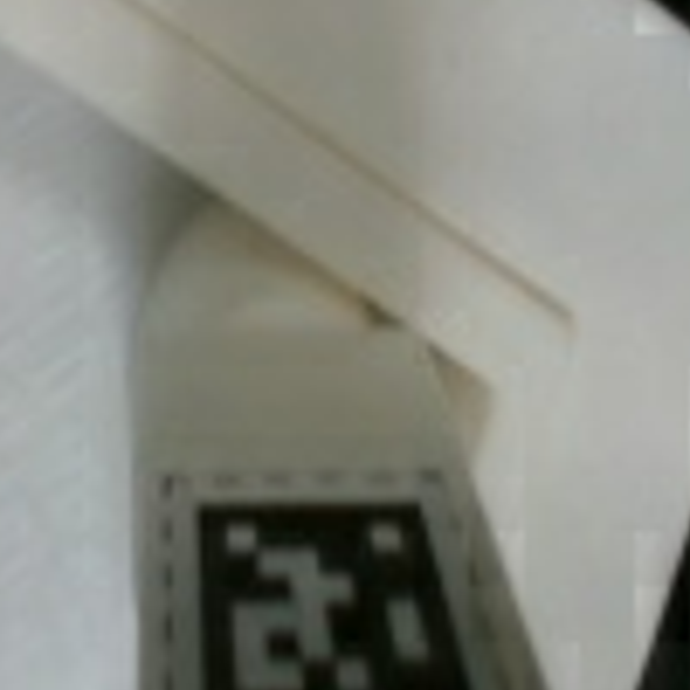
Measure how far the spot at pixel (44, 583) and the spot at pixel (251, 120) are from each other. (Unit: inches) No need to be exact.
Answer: 2in
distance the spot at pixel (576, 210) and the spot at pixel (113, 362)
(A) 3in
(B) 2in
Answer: B
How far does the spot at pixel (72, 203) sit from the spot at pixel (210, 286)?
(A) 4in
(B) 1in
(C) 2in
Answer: B
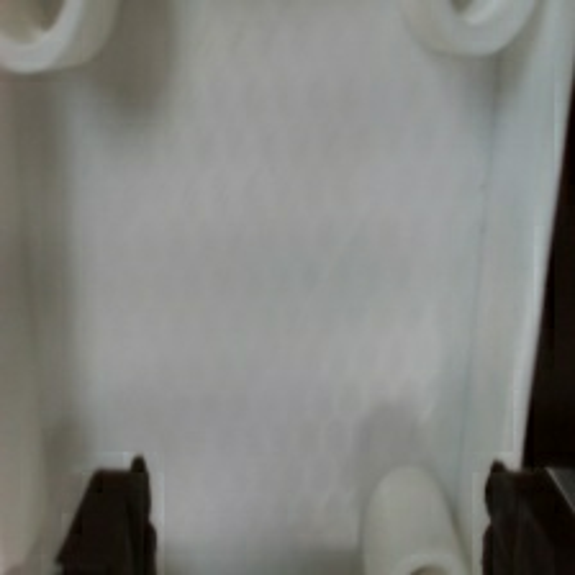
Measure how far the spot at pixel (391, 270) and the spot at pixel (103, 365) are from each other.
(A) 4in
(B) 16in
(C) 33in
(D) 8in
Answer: A
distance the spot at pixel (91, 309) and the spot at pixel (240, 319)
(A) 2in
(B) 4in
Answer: A
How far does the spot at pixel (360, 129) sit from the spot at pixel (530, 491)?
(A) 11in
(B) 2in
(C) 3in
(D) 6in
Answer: C
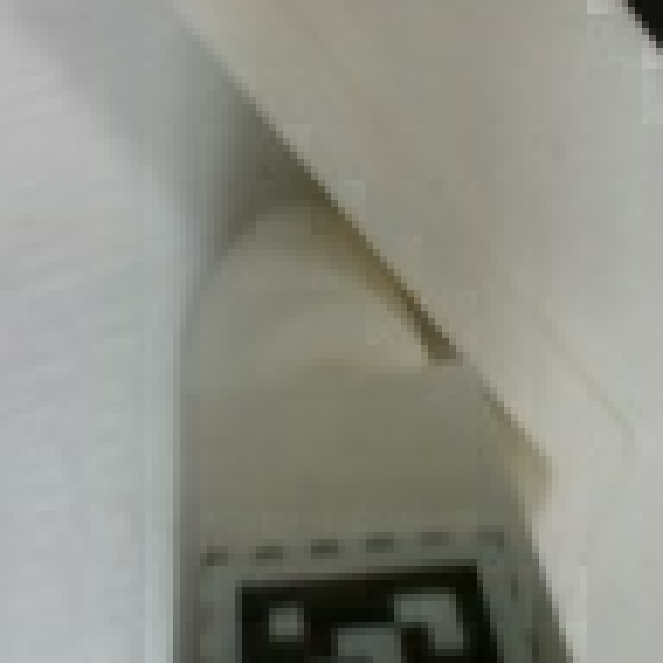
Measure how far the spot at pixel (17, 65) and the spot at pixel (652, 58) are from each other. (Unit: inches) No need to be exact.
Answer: 3in
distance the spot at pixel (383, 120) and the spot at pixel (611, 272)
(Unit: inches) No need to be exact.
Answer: 1in
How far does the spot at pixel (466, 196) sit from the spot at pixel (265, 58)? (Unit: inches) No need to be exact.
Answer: 1in
